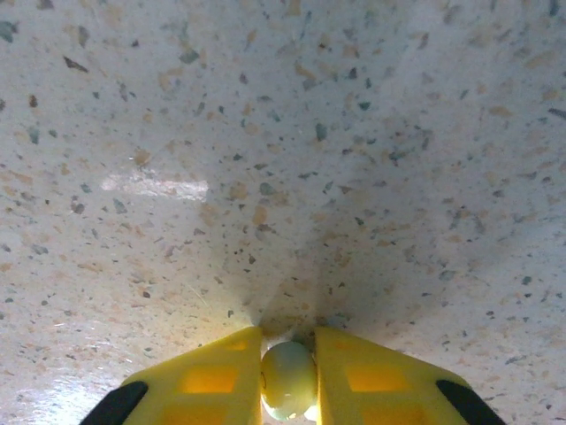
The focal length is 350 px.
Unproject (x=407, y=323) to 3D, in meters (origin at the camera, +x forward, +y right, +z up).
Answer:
(0.087, 0.031, -0.027)

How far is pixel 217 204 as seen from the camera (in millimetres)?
73

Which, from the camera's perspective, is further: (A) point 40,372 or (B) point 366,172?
(A) point 40,372

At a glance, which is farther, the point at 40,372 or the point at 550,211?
the point at 40,372

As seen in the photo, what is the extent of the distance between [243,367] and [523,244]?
6.3 cm

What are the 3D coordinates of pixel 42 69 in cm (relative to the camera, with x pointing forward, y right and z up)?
(6.1, -4.3, 2.6)

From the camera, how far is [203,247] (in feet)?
0.259

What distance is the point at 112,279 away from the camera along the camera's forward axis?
8.6 cm

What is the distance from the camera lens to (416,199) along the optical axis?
0.069m

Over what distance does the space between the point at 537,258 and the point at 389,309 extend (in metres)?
0.034

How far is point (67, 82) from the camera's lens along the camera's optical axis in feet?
0.204

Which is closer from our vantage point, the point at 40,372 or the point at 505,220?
the point at 505,220

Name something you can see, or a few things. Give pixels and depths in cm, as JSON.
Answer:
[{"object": "pale teal-white bead", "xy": [286, 382], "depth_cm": 8.2}]

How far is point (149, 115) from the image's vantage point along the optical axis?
64mm

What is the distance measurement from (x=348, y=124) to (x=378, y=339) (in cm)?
5.8

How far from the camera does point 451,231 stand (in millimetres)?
72

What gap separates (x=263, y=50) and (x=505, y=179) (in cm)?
5.1

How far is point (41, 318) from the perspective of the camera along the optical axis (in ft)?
0.315
